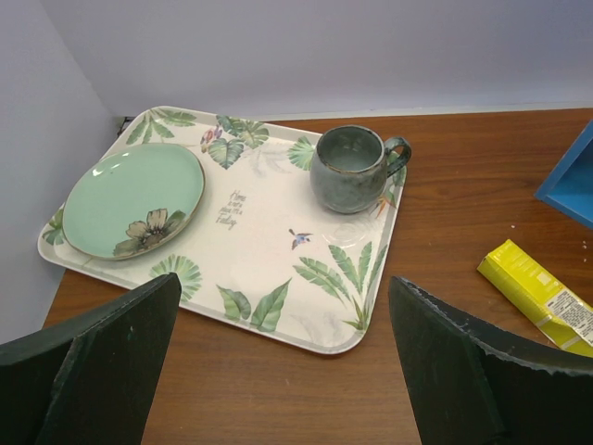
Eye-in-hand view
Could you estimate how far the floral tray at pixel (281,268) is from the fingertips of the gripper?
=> Around 11.6 inches.
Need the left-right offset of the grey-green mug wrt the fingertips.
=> Right by 3.0 inches.
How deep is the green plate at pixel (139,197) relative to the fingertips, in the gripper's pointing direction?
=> Around 11.3 inches.
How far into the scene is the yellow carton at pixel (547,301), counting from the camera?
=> Around 14.6 inches.
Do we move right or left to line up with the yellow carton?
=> Right.
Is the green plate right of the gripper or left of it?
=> Left.
